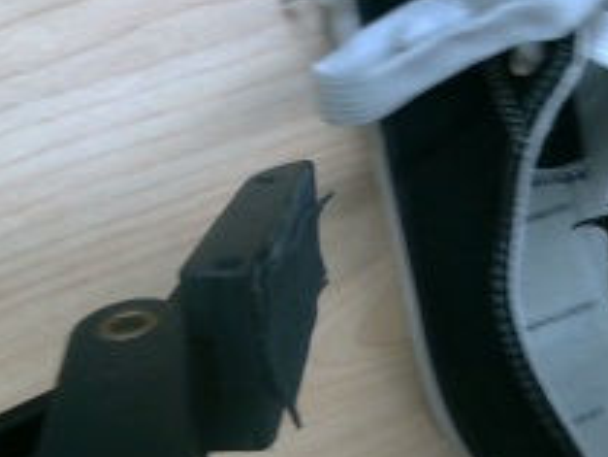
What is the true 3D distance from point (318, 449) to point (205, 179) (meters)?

About 0.086 m.

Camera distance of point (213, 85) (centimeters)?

The camera is 19.7 cm from point (213, 85).

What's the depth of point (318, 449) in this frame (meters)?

Point (318, 449) sits about 0.188 m away.

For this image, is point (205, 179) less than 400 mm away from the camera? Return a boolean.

true

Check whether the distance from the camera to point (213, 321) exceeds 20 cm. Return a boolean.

false

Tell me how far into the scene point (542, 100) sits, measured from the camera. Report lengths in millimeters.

It's roughly 125 mm from the lens.

